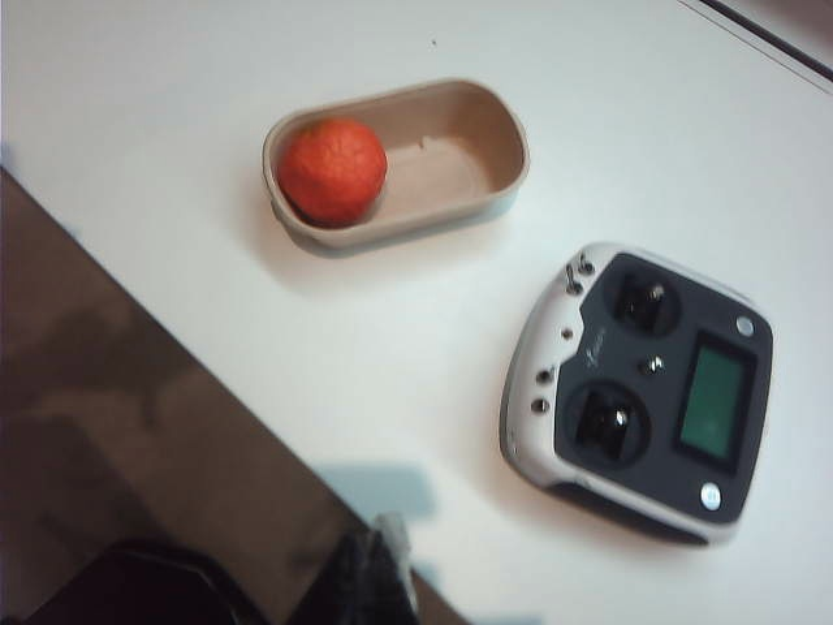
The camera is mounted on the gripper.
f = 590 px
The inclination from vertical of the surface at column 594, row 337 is 86°.
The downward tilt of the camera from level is 68°.
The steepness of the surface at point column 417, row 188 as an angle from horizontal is 0°.
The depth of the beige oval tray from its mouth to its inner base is 4.8 cm.
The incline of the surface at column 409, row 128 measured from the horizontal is 70°.
